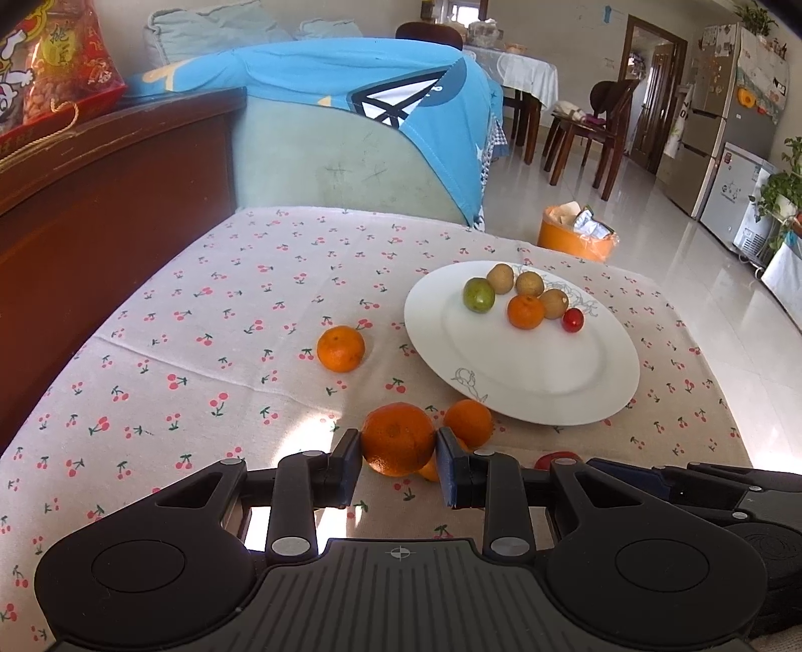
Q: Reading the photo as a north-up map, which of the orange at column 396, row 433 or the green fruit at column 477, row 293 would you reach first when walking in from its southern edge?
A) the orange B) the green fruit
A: A) the orange
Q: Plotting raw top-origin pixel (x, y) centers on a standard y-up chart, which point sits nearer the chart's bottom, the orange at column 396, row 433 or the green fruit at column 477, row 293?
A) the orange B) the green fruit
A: B) the green fruit
